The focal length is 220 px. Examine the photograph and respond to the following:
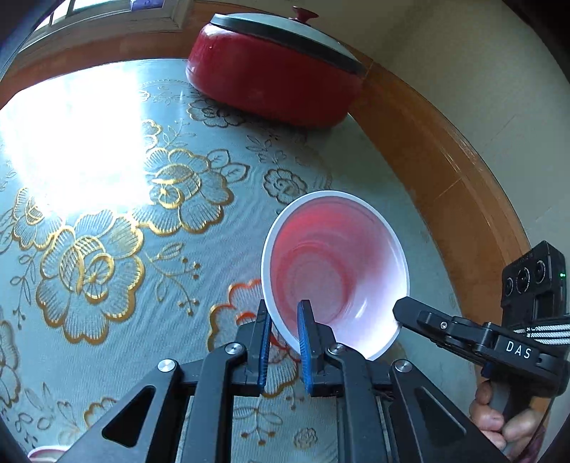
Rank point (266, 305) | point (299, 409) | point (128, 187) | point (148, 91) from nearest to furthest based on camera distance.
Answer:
point (266, 305)
point (299, 409)
point (128, 187)
point (148, 91)

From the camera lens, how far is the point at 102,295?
0.117 m

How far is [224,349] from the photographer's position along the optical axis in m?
0.078

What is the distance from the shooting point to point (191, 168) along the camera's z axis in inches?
7.97

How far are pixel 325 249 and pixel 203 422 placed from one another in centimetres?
15.2

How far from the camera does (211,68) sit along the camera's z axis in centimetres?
22.6

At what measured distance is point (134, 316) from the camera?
0.123 meters

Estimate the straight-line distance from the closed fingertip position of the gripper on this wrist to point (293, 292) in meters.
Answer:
0.035

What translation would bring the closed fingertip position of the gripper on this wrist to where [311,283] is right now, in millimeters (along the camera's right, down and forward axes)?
(22, -6, 42)

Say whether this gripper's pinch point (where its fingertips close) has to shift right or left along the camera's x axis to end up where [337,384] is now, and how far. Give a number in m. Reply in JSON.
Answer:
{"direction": "right", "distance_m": 0.019}

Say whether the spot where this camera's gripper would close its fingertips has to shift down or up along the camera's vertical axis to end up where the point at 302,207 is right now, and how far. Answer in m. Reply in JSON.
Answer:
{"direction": "up", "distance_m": 0.061}

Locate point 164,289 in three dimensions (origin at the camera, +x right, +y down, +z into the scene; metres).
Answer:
(-0.087, 0.031, 0.142)

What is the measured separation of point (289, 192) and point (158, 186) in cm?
14.0

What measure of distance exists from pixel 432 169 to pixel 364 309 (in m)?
1.045

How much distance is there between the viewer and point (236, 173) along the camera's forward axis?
0.222m

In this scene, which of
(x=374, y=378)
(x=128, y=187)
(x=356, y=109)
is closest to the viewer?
(x=374, y=378)

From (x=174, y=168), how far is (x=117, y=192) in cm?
6.4

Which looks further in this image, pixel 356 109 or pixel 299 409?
pixel 356 109

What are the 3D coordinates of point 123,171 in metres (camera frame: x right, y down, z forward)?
(-0.162, -0.077, 0.167)

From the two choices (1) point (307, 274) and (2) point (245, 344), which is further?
(1) point (307, 274)

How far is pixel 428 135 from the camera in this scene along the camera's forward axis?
31.98 inches

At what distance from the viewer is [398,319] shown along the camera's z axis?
12.9 centimetres

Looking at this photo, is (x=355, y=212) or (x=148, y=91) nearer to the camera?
(x=355, y=212)

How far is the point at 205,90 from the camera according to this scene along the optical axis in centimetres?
25.5

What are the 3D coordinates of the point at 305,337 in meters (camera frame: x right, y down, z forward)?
(0.009, 0.038, 0.088)

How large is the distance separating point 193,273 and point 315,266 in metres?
0.096

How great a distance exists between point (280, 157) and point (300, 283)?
0.173 metres
